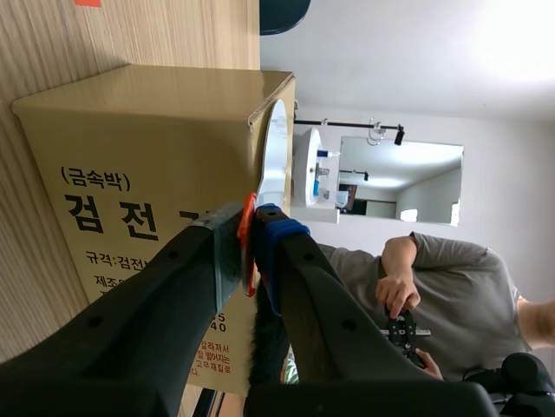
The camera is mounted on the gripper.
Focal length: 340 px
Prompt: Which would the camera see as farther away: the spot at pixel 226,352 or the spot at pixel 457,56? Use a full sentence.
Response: For the spot at pixel 226,352 versus the spot at pixel 457,56, the deeper object is the spot at pixel 457,56.

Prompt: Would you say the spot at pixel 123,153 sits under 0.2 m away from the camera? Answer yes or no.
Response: yes

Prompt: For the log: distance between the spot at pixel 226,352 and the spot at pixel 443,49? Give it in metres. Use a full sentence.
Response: In the real scene, the spot at pixel 226,352 and the spot at pixel 443,49 are separated by 1.93 m, point to point.

